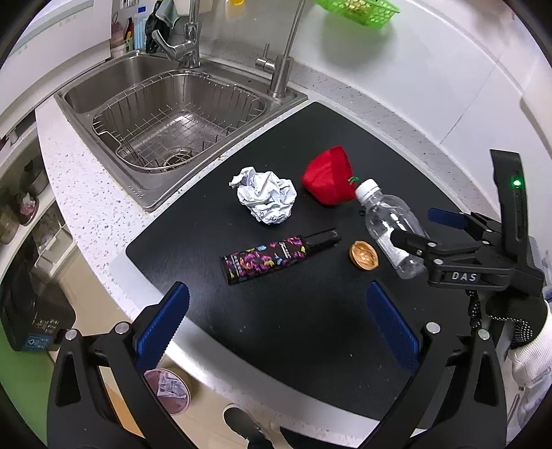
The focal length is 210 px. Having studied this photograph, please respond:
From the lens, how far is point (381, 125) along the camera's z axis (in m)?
0.40

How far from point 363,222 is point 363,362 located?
0.17 metres

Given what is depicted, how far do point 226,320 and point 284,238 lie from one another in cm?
10.3

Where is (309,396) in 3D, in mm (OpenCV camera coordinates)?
(32, 162, 148)

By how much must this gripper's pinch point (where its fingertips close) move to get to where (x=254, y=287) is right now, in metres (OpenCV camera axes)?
(-0.020, 0.025, 0.062)

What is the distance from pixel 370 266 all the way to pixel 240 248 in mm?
140

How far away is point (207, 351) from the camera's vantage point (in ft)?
0.51

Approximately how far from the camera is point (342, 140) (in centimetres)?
34.7

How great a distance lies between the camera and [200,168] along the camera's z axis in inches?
9.77

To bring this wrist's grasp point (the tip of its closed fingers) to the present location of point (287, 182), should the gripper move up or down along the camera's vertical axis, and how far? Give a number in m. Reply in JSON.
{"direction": "up", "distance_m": 0.075}

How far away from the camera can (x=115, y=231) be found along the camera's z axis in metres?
0.18

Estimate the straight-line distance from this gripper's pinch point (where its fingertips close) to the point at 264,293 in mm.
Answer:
69

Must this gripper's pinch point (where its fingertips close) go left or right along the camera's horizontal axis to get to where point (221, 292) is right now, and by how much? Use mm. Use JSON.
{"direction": "left", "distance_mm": 49}

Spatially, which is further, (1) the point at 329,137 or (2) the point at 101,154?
(1) the point at 329,137

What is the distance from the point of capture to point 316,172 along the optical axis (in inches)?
9.18

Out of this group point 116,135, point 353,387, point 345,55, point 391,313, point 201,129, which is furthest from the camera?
point 201,129

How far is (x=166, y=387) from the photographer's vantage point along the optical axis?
618 mm

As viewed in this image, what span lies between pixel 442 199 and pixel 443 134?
0.15 m

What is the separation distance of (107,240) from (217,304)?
0.14 meters

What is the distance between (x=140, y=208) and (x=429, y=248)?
0.940 ft

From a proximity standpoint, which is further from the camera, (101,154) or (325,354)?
(101,154)

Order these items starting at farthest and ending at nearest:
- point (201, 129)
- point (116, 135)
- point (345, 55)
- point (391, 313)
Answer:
point (201, 129)
point (345, 55)
point (116, 135)
point (391, 313)

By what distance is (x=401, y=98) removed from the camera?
0.34 meters

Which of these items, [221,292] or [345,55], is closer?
[221,292]

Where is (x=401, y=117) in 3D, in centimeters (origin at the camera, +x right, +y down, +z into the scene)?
(27.6, -23.2, 36.0)

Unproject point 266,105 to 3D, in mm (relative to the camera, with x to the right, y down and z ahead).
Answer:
(-18, -230, 367)

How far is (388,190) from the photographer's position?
307 millimetres
